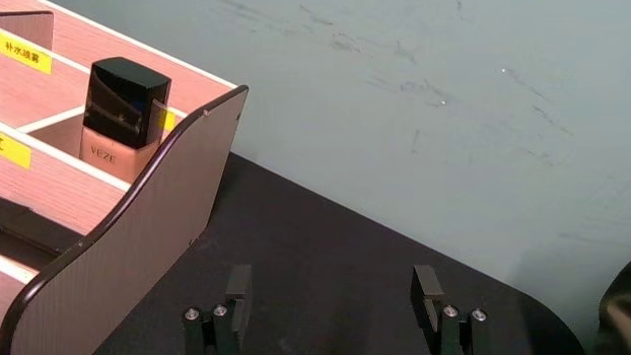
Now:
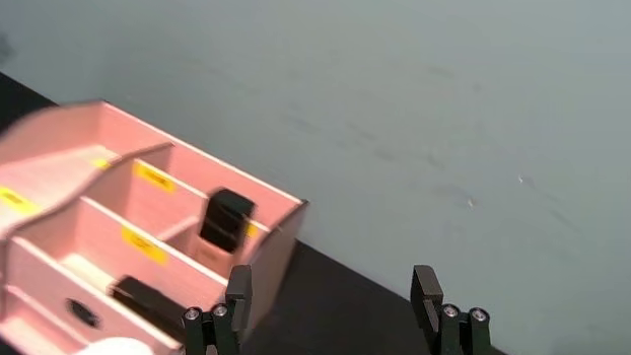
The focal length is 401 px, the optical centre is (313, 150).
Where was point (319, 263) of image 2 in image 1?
[263, 179]
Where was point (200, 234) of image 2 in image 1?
[86, 124]
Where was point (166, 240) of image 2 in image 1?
[34, 133]
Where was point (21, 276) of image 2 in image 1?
out of view
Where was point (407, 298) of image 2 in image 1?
[365, 216]
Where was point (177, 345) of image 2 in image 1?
[35, 277]
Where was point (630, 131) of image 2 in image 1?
out of view
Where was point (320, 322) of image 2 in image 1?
[266, 243]
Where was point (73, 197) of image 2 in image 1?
out of view
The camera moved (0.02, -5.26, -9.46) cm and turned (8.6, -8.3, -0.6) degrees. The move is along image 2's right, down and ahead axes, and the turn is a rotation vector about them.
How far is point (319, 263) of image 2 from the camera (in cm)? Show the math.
In image 1: (263, 179)
Lens distortion: small
Without the rotation = (263, 179) rotated by (-8.6, 8.3, 0.6) degrees = (320, 240)
Parallax in y = 240 - 263 = -23 px
Pixels from centre = 240 - 150 = 90 px
Depth = (focal length * move down - pixels from centre * move ahead) / parallax = (401 * (-5.26) - 90 * (-9.46)) / (-23) = (-2109.26 - (-851.4)) / (-23) = -1257.86 / (-23) = 54.7 cm
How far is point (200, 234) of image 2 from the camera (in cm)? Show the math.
In image 1: (86, 124)
Lens distortion: small
Without the rotation = (86, 124) rotated by (-8.6, 8.3, 0.6) degrees = (157, 182)
Parallax in y = 182 - 234 = -52 px
Pixels from centre = 182 - 150 = 32 px
Depth = (focal length * move down - pixels from centre * move ahead) / parallax = (401 * (-5.26) - 32 * (-9.46)) / (-52) = (-2109.26 - (-302.72)) / (-52) = -1806.54 / (-52) = 34.7 cm
